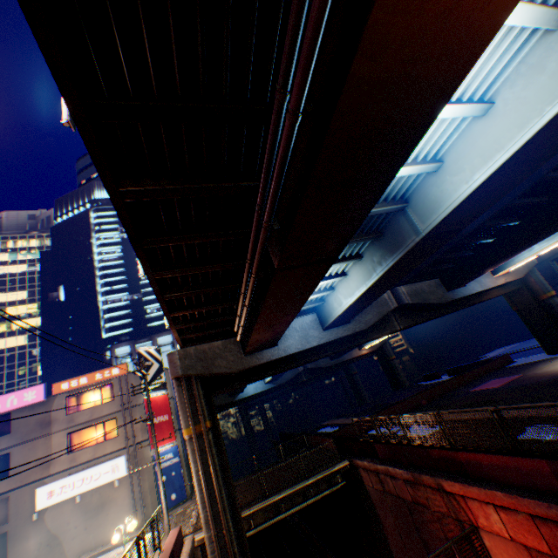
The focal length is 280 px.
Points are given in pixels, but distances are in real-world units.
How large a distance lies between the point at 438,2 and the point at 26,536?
33710 mm

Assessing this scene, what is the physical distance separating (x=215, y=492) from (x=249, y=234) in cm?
1358

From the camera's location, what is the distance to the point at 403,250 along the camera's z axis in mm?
10469

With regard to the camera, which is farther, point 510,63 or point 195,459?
point 195,459

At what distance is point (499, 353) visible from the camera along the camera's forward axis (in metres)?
42.0

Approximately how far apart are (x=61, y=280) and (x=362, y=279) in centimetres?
6415

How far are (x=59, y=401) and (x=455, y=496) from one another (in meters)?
28.9

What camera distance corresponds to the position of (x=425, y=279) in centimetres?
2211

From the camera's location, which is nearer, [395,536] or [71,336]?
[395,536]

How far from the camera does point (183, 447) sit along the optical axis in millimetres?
26844

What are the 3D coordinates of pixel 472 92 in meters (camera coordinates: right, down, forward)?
(4.66, -4.47, 6.70)

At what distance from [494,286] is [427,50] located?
2594cm

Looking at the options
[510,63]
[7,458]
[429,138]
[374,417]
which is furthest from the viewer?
[7,458]

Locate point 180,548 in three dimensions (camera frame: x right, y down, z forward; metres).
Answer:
(-4.44, 12.20, 12.62)

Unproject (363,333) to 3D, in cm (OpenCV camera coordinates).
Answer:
(620, 402, 2056)

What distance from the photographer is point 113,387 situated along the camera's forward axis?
82.9 ft

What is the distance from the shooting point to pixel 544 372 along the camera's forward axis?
19.7 meters

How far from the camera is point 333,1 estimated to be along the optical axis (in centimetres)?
342

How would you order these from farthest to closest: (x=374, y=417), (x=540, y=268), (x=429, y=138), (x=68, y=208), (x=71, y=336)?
(x=68, y=208), (x=71, y=336), (x=540, y=268), (x=374, y=417), (x=429, y=138)

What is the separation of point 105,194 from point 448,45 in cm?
7952

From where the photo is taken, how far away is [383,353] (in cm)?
4819

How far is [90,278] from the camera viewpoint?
57.4 m

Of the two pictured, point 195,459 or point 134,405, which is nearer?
point 195,459
